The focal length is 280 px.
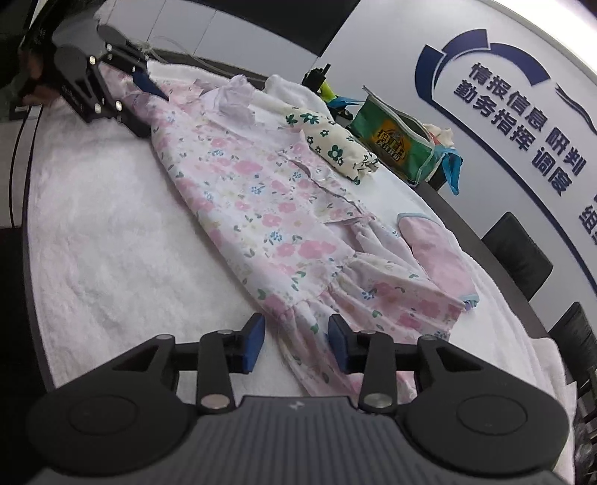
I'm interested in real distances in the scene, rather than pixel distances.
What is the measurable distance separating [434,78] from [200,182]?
2775mm

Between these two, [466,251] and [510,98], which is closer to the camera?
[466,251]

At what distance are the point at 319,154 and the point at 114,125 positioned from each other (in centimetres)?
31.2

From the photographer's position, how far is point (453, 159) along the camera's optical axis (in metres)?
0.688

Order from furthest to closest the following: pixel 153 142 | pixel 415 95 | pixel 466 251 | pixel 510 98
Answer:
1. pixel 415 95
2. pixel 510 98
3. pixel 466 251
4. pixel 153 142

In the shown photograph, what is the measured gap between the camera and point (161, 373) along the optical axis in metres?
0.064

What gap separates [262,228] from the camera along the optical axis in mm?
209

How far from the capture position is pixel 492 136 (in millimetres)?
1832

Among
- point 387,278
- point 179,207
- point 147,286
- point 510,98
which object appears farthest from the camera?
point 510,98

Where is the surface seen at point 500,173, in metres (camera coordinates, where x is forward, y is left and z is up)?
(1.856, -1.738, 0.695)

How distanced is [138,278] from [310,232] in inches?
4.90

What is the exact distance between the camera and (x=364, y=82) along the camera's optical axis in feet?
7.954

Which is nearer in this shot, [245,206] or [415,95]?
[245,206]

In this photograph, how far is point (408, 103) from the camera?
224.7cm

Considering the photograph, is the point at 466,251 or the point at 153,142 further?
the point at 466,251

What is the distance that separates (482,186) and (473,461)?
2.585m

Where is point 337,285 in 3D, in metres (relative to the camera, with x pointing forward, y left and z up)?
(0.177, -0.025, -0.020)

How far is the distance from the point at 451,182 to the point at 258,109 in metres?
0.592

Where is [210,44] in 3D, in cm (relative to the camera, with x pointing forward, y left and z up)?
(154.9, 64.4, 154.2)

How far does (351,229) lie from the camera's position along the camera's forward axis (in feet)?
0.844

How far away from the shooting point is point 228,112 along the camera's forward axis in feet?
1.146

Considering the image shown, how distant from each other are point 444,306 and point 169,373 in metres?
0.157

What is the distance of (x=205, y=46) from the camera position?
60.46 inches
